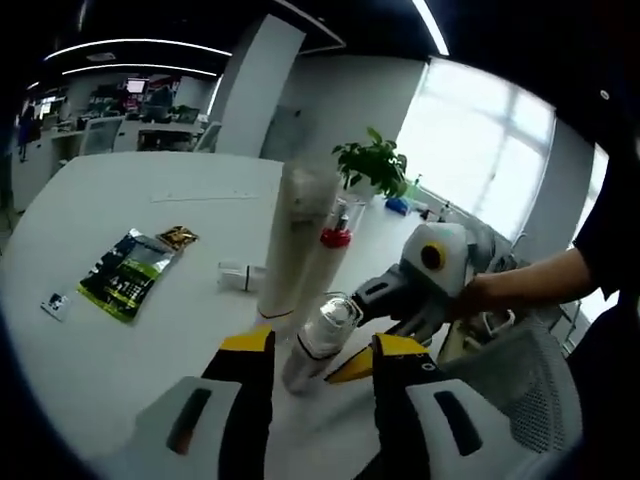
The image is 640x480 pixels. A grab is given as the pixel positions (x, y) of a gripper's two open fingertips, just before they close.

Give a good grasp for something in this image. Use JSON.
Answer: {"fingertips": [[306, 307], [342, 356]]}

